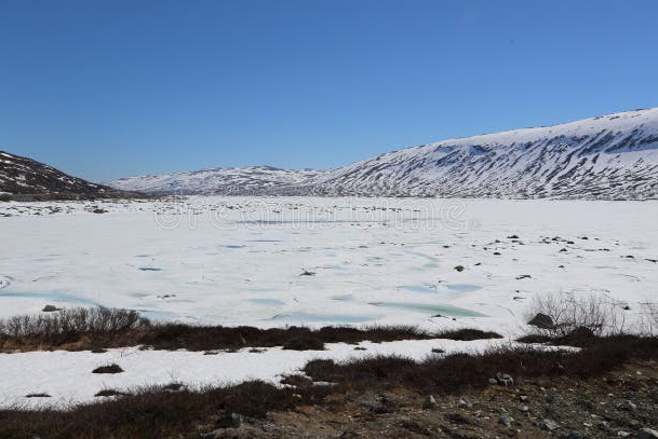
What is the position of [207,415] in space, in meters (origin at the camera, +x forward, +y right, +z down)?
(8.04, -2.09, 3.38)

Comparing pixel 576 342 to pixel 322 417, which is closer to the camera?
pixel 322 417

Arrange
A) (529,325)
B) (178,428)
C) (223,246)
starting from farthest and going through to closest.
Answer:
(223,246)
(529,325)
(178,428)

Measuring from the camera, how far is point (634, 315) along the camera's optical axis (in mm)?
18864

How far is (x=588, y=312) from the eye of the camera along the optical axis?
19.2 meters

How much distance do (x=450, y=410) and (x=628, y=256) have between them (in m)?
28.6

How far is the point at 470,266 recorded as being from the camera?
96.1 ft

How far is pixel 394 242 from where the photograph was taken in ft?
133

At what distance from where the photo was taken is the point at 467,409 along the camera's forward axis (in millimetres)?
8511

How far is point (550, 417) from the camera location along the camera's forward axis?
317 inches

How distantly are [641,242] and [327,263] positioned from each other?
85.4ft

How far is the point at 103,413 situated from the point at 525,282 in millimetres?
22452

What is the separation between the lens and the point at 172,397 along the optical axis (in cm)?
903

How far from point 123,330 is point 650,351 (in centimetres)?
1654

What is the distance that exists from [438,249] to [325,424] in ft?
97.2

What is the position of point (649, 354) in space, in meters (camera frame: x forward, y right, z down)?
(11.96, 8.06, 3.39)

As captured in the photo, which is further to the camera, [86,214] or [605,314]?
[86,214]

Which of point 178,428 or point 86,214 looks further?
point 86,214

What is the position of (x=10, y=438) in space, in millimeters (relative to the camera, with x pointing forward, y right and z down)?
(6192, -4264, 2932)

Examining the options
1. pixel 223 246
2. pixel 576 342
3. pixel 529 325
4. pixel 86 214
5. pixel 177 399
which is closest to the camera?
pixel 177 399

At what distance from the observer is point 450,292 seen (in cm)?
2384

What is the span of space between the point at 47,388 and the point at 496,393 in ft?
33.2

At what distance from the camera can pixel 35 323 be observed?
16833 millimetres
